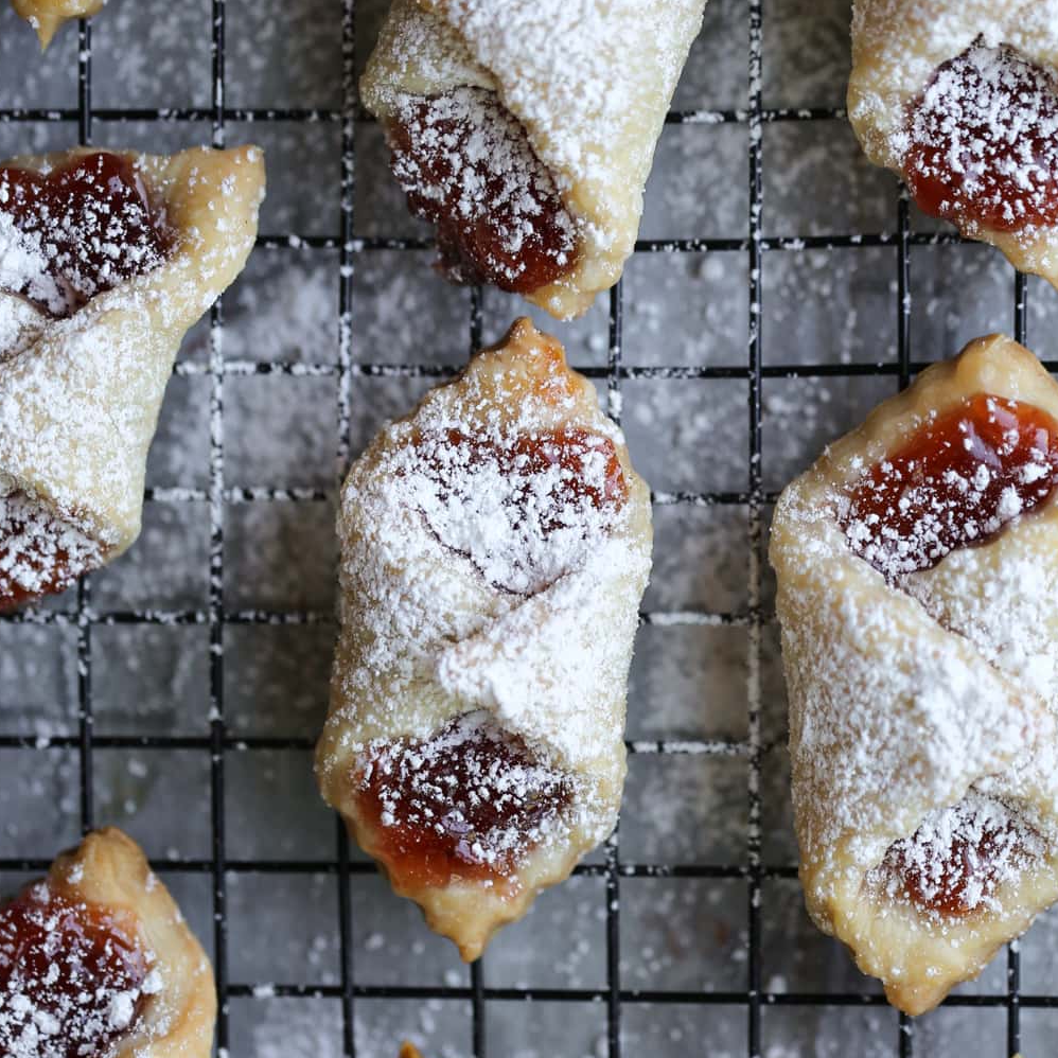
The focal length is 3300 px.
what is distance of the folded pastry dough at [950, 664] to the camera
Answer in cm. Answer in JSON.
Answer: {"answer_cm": 30.9}
